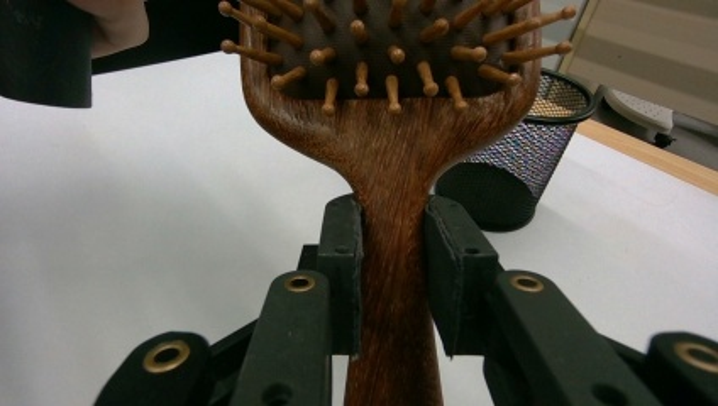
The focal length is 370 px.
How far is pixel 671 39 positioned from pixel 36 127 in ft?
4.91

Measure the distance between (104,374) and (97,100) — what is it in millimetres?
308

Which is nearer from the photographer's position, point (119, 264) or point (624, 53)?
point (119, 264)

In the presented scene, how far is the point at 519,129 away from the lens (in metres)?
0.23

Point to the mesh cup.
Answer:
(508, 178)

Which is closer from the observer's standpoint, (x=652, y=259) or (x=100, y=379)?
(x=100, y=379)

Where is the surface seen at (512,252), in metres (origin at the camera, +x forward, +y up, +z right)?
(0.266, -0.036, 0.113)

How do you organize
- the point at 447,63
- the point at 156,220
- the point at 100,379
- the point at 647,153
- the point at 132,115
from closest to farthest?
the point at 447,63
the point at 100,379
the point at 156,220
the point at 132,115
the point at 647,153

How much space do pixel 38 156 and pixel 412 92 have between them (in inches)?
14.07

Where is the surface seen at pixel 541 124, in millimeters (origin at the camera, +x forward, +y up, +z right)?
(219, 48, 110)

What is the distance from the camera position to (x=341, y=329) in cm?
7.0

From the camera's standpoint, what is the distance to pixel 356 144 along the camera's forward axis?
0.08m

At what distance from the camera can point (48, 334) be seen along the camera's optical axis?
7.75 inches

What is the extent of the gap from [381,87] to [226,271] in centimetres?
19.2

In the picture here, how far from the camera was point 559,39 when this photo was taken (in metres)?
1.28

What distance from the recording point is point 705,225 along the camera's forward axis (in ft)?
1.00

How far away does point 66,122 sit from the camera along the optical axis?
344 millimetres

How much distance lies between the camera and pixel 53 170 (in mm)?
294
